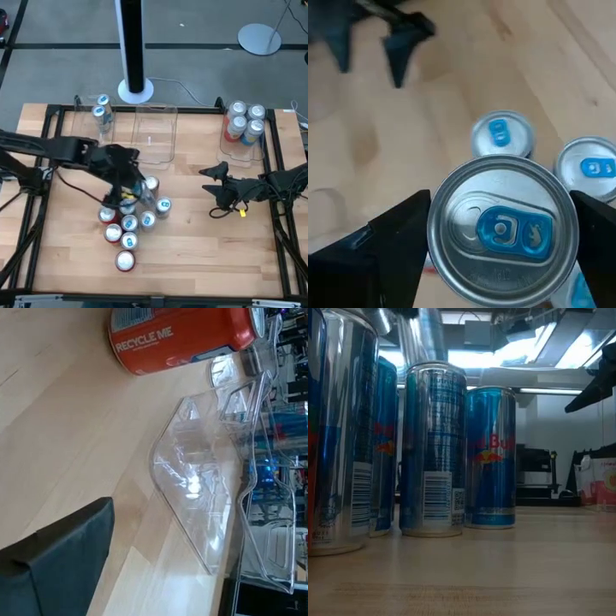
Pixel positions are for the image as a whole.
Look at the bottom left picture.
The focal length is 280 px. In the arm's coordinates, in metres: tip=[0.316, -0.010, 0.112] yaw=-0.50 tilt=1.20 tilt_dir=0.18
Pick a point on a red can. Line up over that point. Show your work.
Red can: pixel (184, 335)
Where the gripper would land: (6, 520)
Gap right in the picture ≈ 0.070 m
Gap up in the picture ≈ 0.149 m
Picture right, in the arm's axes = (cos(yaw), sin(yaw)) = (cos(-0.50), sin(-0.50)) = (0.878, -0.479)
Picture up, in the arm's axes = (-sin(yaw), cos(yaw)) = (0.479, 0.878)
Move = gap right * picture right + gap up * picture up = 0.070 * (0.878, -0.479) + 0.149 * (0.479, 0.878) = (0.133, 0.097) m
New position = tip + move = (0.316, -0.010) + (0.133, 0.097) = (0.449, 0.087) m
Length of the move = sqrt(0.133^2 + 0.097^2) = 0.165 m
Lined up already (within 0.02 m)? 0.165 >= 0.02, so no
